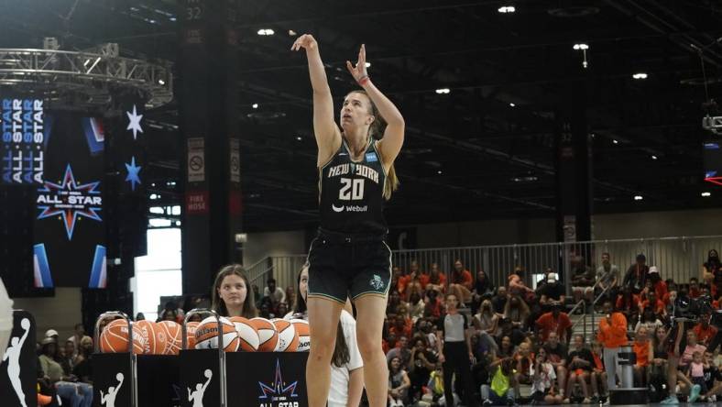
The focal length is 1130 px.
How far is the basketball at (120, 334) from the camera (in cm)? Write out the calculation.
Opposite edges: (99, 339), (145, 340)
Actual size ~ 31.4 cm
Size in the image = sqrt((145 - 99)**2 + (340 - 339)**2) = 46 px
Depth = focal length * actual size / size in the image = 1130 * 31.4 / 46 = 771.3 cm
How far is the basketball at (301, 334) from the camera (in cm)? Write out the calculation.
Opposite edges: (298, 318), (305, 351)
Actual size ~ 22.0 cm
Size in the image = sqrt((305 - 298)**2 + (351 - 318)**2) = 34 px
Depth = focal length * actual size / size in the image = 1130 * 22.0 / 34 = 731.2 cm
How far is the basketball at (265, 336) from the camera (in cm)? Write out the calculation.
Opposite edges: (260, 317), (271, 351)
Actual size ~ 23.5 cm
Size in the image = sqrt((271 - 260)**2 + (351 - 317)**2) = 36 px
Depth = focal length * actual size / size in the image = 1130 * 23.5 / 36 = 737.6 cm
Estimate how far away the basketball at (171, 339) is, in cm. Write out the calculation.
Opposite edges: (169, 321), (169, 354)
Actual size ~ 23.4 cm
Size in the image = 354 - 321 = 33 px
Depth = focal length * actual size / size in the image = 1130 * 23.4 / 33 = 801.3 cm
